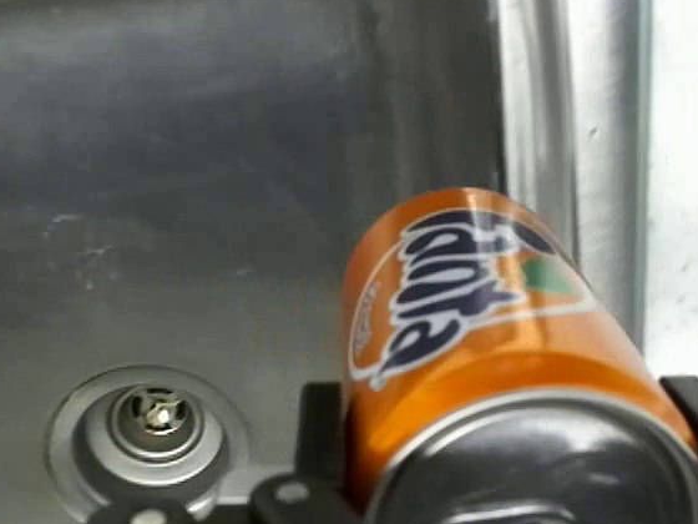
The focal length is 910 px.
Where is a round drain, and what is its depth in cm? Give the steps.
Location: (146, 431)
Edge pixels: (48, 444), (245, 438)
Apparent size = √((245 - 48)² + (444 - 438)²) = 197 px
Real size ≈ 10.9 cm
Distance from the camera = focal length · real size / apparent size = 910 · 10.9 / 197 = 50.4 cm
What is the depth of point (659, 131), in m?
0.324
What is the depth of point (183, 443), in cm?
53.4
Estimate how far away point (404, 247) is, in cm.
19.2
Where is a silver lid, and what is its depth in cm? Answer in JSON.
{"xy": [545, 493], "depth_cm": 13.4}
